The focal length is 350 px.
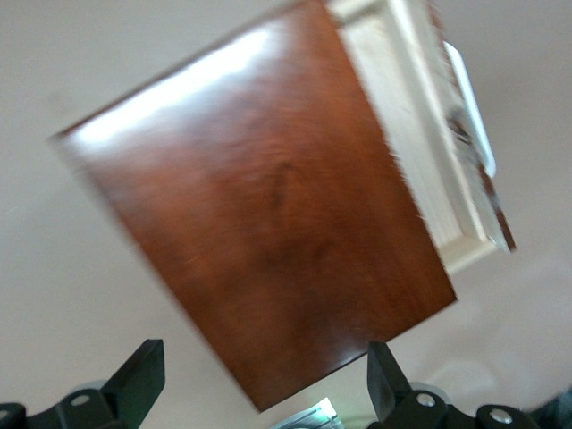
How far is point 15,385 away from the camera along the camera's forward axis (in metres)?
0.55

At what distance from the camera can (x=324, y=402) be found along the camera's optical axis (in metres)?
0.64

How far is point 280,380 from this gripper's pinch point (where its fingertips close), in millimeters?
242

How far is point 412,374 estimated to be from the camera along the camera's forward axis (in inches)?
25.95

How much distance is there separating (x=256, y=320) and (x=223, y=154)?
0.556 ft

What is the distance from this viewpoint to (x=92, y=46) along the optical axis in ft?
1.49

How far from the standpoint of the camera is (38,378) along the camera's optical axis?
21.85 inches

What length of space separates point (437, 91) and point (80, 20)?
451 millimetres

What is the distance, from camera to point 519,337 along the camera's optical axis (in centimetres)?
67.3

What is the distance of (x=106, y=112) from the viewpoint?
28.6 centimetres

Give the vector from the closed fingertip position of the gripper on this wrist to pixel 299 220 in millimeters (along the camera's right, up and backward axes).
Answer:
(21, 60, -167)

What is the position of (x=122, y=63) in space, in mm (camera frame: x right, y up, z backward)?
(-224, 208, -463)

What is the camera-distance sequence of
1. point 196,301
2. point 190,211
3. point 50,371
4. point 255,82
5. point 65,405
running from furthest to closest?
point 50,371
point 196,301
point 190,211
point 255,82
point 65,405

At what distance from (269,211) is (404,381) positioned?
226 millimetres

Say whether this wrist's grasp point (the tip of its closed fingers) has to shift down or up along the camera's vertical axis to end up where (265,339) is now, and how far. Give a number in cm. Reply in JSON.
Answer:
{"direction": "down", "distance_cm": 6.4}

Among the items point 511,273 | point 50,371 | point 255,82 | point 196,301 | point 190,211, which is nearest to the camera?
point 255,82

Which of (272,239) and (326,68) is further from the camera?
(272,239)

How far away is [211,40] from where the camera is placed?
0.47 m

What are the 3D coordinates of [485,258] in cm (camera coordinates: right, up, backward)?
(35.4, -7.3, -61.8)

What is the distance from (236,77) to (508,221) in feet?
1.79

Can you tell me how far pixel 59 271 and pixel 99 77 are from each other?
29.1 centimetres

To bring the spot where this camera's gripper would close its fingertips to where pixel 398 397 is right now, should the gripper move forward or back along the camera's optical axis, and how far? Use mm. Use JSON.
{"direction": "back", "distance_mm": 53}

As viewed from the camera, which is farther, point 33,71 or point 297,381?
point 33,71

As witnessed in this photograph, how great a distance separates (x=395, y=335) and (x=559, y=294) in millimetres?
486

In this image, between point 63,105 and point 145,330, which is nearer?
point 63,105

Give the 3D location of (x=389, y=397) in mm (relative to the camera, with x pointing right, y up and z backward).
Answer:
(33, -59, -114)

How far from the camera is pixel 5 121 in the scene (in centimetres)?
46.1
